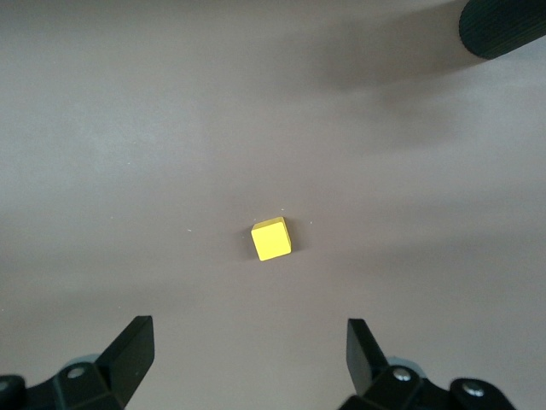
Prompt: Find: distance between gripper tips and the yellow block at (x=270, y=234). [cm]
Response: 32.5 centimetres

